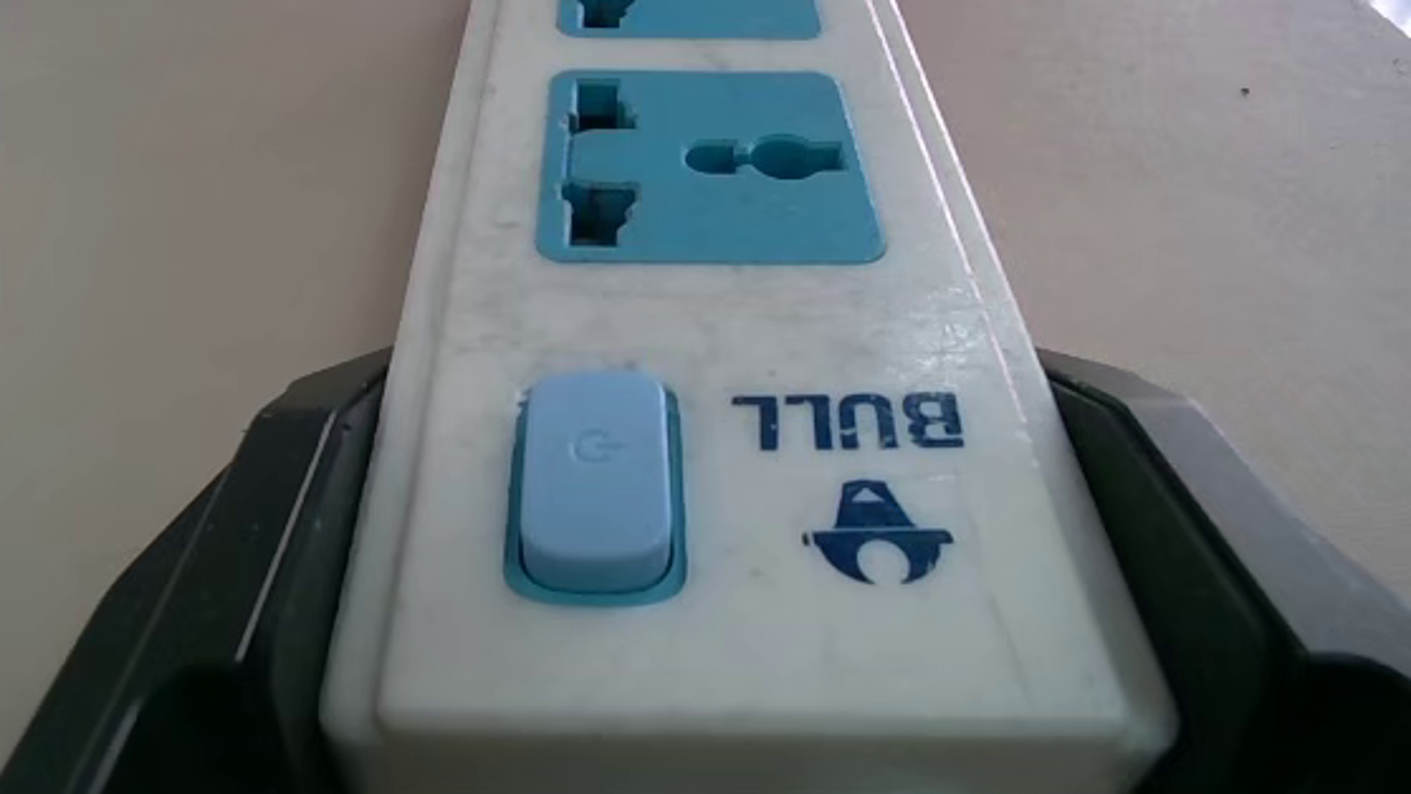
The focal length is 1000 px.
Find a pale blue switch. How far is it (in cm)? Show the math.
Pixel: (598, 484)
Edge pixels: (519, 481), (673, 481)
Size in pixels = 673 - 519 = 154 px
Actual size ≈ 1.1 cm
Distance = focal length · actual size / size in pixels = 1000 · 1.1 / 154 = 7.1 cm
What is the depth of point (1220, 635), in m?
0.062
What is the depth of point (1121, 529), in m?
0.073
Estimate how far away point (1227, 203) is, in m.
0.154
